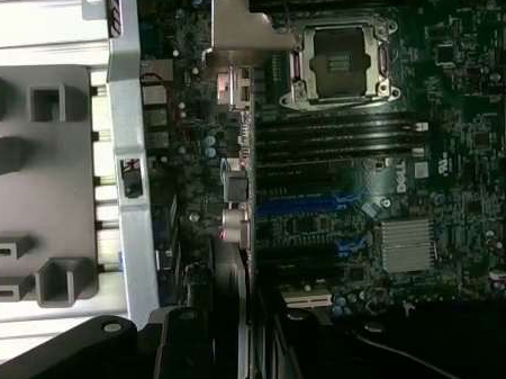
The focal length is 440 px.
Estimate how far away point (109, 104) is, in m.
0.22
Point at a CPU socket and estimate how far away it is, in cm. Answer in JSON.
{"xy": [340, 68], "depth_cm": 36.6}
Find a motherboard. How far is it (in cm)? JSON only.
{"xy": [382, 188], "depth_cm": 37.8}
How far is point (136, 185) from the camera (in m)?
0.22
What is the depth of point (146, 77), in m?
0.34
